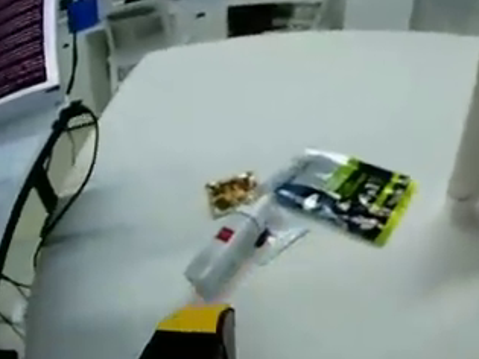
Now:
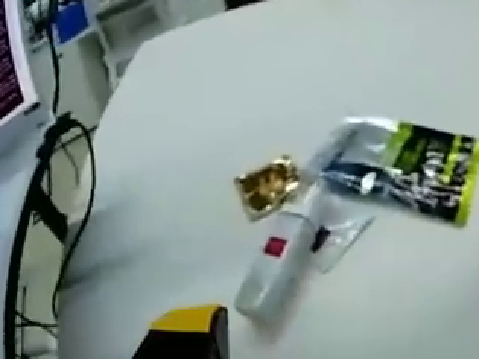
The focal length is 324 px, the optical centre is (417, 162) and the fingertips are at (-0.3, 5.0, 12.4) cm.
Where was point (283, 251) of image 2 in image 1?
[229, 240]
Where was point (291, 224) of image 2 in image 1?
[240, 221]
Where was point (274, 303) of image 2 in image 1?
[215, 278]
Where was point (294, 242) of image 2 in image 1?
[240, 235]
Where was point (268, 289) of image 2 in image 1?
[212, 267]
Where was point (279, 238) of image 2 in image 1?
[228, 228]
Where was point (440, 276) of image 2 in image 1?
[353, 281]
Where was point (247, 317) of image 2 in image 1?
[192, 283]
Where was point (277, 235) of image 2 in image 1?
[227, 226]
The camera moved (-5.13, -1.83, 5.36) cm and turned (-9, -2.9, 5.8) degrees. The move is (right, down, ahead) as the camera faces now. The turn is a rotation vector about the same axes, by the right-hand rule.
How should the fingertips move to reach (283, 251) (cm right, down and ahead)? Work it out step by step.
Same point in image 1: (229, 240)
Lens distortion: too large to triangulate
Depth by eye: about 20.2 cm
Right of the camera: about -9.2 cm
Down from the camera: about 6.1 cm
From the fingertips = (right, down, depth) - fingertips = (-9.2, 6.1, 20.2) - (-0.3, 5.0, 12.4) = (-8.9, 1.1, 7.8) cm
Would closing now pinch that exact spot? no
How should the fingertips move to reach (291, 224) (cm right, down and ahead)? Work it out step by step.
Same point in image 1: (240, 221)
Lens distortion: too large to triangulate
Depth by eye: about 21.9 cm
Right of the camera: about -9.2 cm
Down from the camera: about 4.5 cm
From the fingertips = (right, down, depth) - fingertips = (-9.2, 4.5, 21.9) - (-0.3, 5.0, 12.4) = (-8.9, -0.5, 9.5) cm
Would closing now pinch that exact spot? no
